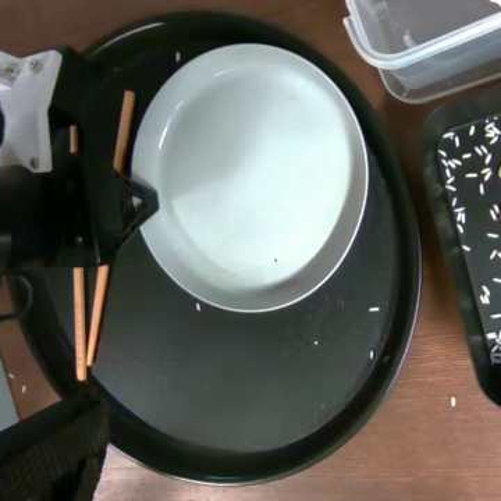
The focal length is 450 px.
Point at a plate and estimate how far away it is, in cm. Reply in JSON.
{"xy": [249, 157], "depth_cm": 33.5}
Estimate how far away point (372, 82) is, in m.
0.31
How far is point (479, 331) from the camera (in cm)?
29.6
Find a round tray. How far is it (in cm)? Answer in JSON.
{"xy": [244, 391], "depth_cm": 36.1}
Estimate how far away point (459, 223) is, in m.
0.30
